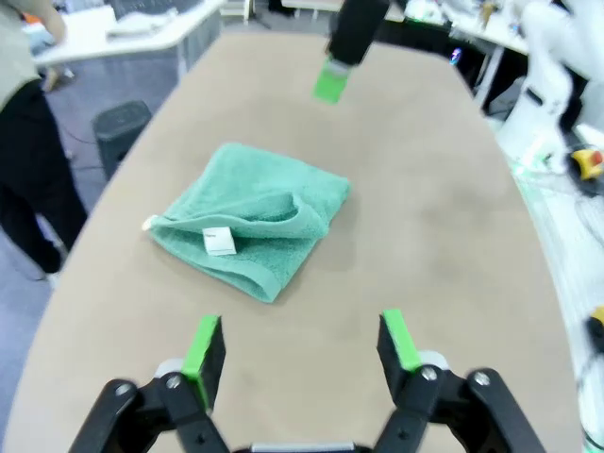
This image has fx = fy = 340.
the point at <337, 315> / the point at <424, 162> distance (mm) = 282
the point at <283, 397> / the point at <297, 349> distance (mm) = 47
the point at <176, 349> / the point at <331, 146> distance (mm) = 340
farther one between the point at <424, 162> and the point at <297, 349> = point at <424, 162>
the point at <245, 250> camera depth (mm) = 355
